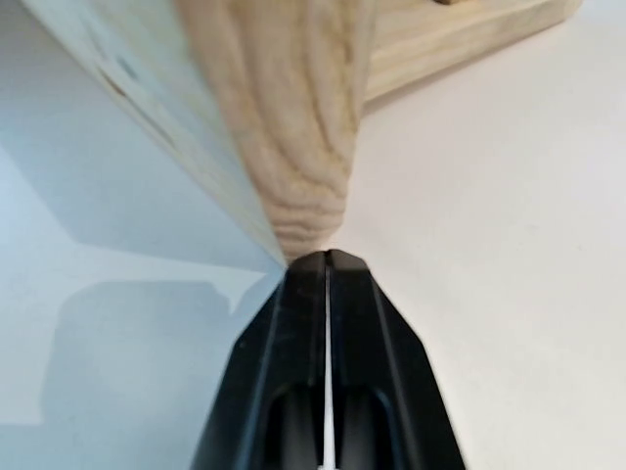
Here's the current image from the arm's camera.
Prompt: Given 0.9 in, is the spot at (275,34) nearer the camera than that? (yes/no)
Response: No

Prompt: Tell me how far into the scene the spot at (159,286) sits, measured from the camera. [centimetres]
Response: 9.5

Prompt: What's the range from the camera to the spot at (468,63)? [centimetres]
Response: 16.8

